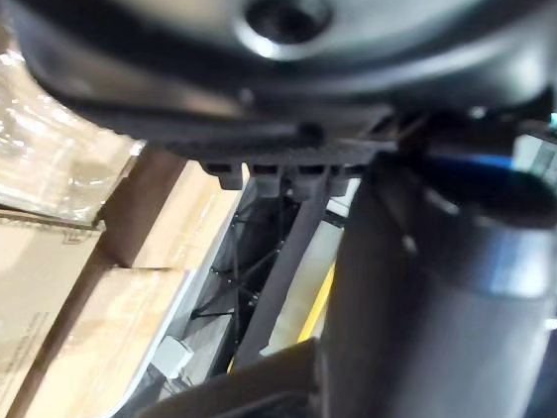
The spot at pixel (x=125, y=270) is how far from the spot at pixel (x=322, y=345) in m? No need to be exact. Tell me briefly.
Roughly 0.35 metres.

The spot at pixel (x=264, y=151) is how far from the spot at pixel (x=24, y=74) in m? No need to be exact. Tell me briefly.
Roughly 0.23 metres.

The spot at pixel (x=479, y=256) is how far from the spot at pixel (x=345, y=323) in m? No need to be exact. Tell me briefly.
Roughly 0.03 metres.

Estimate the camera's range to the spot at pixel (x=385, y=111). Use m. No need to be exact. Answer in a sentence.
It's 0.05 metres away.

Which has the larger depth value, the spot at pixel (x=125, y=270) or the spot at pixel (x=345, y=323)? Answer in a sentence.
The spot at pixel (x=125, y=270), it's more distant.

